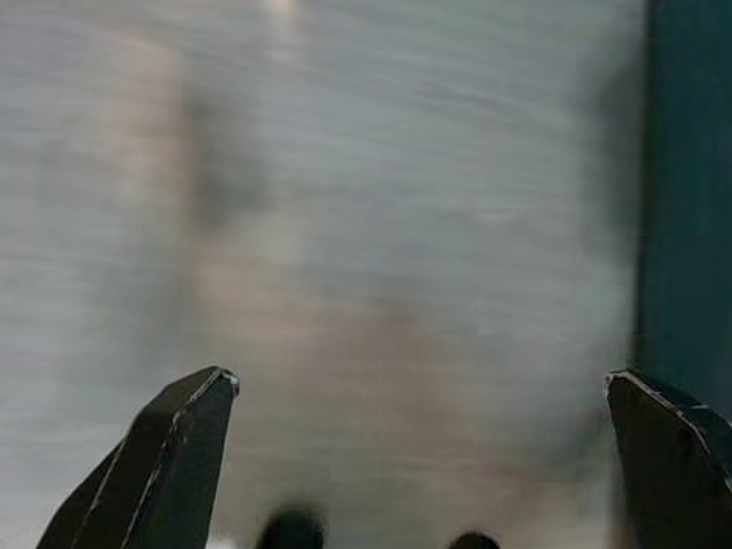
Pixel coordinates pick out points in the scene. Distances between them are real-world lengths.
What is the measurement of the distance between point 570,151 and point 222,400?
823 mm

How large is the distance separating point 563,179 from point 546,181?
2.5 centimetres

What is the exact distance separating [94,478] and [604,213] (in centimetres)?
84.8

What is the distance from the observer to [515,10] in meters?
0.878

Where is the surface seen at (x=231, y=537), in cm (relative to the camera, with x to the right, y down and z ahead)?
(-13.7, 26.7, 62.4)

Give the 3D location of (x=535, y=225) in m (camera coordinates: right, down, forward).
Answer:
(0.222, -0.064, 0.820)

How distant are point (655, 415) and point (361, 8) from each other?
0.834 metres

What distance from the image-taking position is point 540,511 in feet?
2.359

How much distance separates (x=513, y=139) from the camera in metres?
0.839

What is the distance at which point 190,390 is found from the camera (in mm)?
98

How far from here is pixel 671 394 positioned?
0.305 ft

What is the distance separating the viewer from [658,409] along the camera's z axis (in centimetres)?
9.3

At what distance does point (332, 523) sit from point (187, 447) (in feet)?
2.032

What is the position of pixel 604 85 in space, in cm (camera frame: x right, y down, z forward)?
(33.5, -26.5, 87.9)

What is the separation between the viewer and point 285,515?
25.78 inches

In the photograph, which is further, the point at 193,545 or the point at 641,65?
the point at 641,65

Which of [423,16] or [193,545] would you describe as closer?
[193,545]

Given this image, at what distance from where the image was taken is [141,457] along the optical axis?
81mm

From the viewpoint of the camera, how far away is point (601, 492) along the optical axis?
741 mm

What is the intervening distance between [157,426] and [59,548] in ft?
0.066
